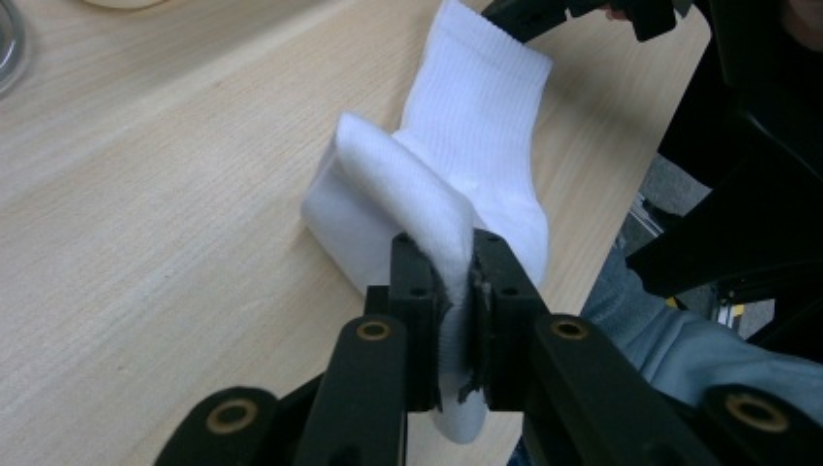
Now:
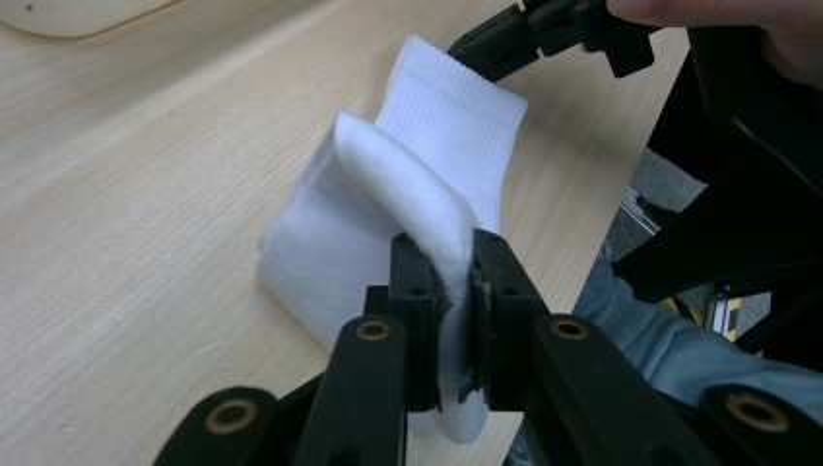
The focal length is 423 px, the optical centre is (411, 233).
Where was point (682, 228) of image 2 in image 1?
[690, 226]
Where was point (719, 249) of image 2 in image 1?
[728, 246]
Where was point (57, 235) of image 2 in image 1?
[113, 193]
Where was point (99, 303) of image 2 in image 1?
[151, 258]
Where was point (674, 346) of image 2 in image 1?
[683, 336]
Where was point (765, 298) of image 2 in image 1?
[770, 304]
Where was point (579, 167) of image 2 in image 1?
[598, 156]
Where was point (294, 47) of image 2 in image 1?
[330, 28]
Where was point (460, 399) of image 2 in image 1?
on the gripper
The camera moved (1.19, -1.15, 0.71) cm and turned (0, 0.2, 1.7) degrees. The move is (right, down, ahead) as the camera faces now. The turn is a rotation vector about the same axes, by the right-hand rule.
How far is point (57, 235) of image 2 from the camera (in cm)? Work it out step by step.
Match in image 1: (113, 193)
Lens distortion: small
Corrected for the turn = (113, 193) rotated by (0, -0.2, -1.7) degrees = (110, 202)
Disparity in x = 110 - 57 = 53 px
Pixels from centre = 110 - 411 = -301 px
Depth = (focal length × move right - pixels from centre × move ahead) / disparity = (423 × 1.19 - (-301) × 0.71) / 53 = (503.37 - (-213.71)) / 53 = 717.08 / 53 = 13.5 cm
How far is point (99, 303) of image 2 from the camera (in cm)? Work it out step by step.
Match in image 1: (151, 258)
Lens distortion: small
Corrected for the turn = (151, 258) rotated by (0, -0.2, -1.7) degrees = (150, 266)
Disparity in x = 150 - 99 = 51 px
Pixels from centre = 150 - 411 = -261 px
Depth = (focal length × move right - pixels from centre × move ahead) / disparity = (423 × 1.19 - (-261) × 0.71) / 51 = (503.37 - (-185.31)) / 51 = 688.68 / 51 = 13.5 cm
